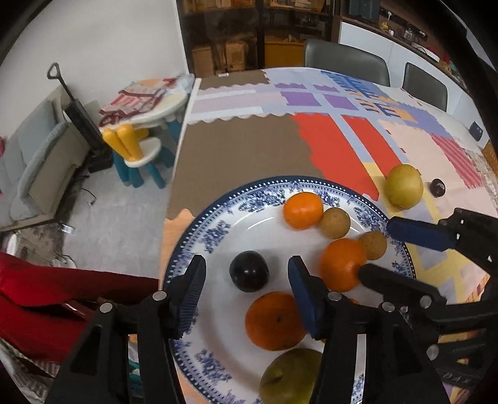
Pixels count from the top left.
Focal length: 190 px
What would you say the width of the dark purple fruit at (249, 272) is?
Answer: around 2.5 centimeters
How far back from the lens is the blue-patterned plate?
Answer: around 10.4 centimeters
